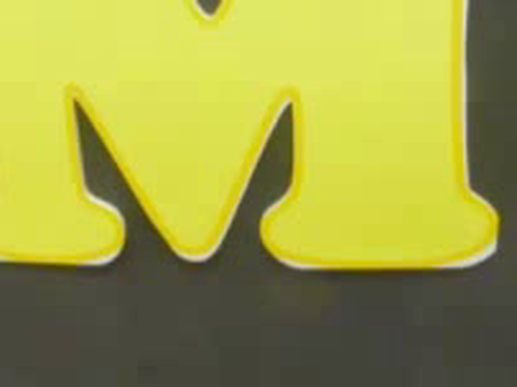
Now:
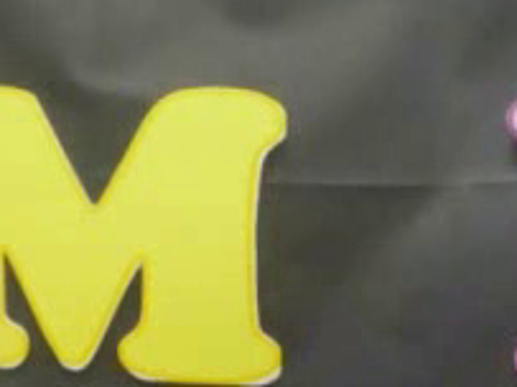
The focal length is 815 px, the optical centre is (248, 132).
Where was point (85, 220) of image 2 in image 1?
[196, 37]
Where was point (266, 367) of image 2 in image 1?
[477, 241]
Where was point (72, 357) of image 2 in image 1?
[191, 243]
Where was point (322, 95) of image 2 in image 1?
out of view
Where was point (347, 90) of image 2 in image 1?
out of view
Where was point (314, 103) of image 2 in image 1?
out of view
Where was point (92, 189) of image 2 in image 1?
out of view
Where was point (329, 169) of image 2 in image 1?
out of view
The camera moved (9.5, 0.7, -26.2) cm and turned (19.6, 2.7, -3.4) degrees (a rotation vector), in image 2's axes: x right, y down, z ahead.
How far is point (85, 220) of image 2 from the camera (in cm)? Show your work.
In image 1: (196, 37)
Lens distortion: too large to triangulate
Estimated depth ≈ 72.3 cm
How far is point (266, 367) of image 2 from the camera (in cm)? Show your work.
In image 1: (477, 241)
Lens distortion: too large to triangulate
Estimated depth ≈ 68.9 cm
